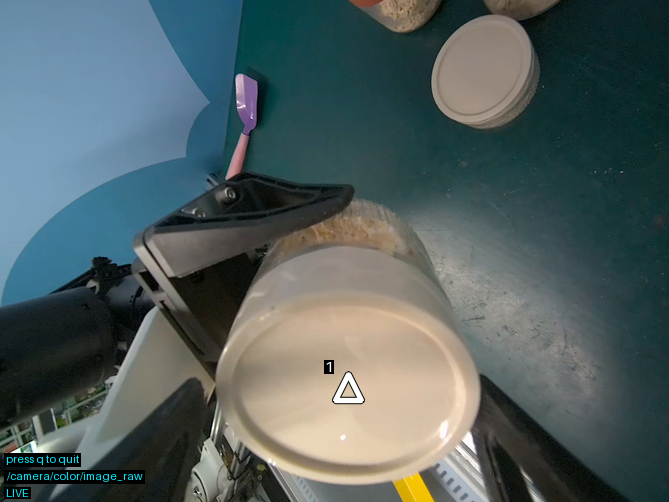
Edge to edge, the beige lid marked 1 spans 7.7 cm.
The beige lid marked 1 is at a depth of 8.6 cm.
